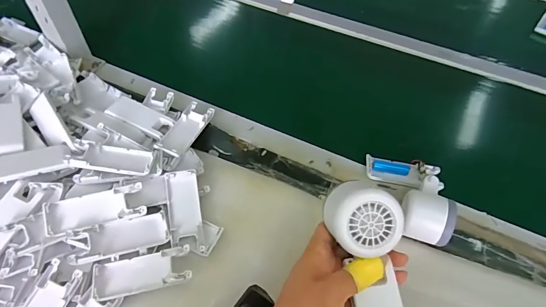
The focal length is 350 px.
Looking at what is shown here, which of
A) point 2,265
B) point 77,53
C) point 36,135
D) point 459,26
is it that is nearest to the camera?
point 2,265

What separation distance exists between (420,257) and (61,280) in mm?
415

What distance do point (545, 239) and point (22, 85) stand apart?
28.71 inches

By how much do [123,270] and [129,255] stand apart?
0.057 feet

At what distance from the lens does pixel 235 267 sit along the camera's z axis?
398 millimetres

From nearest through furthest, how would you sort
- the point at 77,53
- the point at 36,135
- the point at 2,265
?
the point at 2,265 → the point at 36,135 → the point at 77,53

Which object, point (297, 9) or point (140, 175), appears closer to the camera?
point (140, 175)

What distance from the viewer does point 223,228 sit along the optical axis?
0.419m

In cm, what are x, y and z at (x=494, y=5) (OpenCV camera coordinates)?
(49.6, -33.3, 80.2)

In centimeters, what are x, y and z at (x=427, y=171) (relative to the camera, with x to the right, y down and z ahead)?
(22.0, 2.6, 50.6)

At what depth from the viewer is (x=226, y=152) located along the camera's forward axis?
520 mm

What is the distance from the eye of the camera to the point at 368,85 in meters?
0.851

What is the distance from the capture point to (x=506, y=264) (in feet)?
1.420

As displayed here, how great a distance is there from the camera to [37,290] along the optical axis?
1.217 feet

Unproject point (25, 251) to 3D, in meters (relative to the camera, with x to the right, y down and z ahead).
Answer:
(-0.261, 0.103, 0.365)

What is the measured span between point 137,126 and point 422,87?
0.618 meters

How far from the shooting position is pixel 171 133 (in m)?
0.495

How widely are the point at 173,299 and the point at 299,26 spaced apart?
67.8 cm

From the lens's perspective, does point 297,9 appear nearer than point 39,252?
No

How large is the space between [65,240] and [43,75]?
274 millimetres

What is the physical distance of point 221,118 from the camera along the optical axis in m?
0.545

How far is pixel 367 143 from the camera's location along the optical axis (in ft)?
2.819

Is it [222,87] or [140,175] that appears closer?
[140,175]
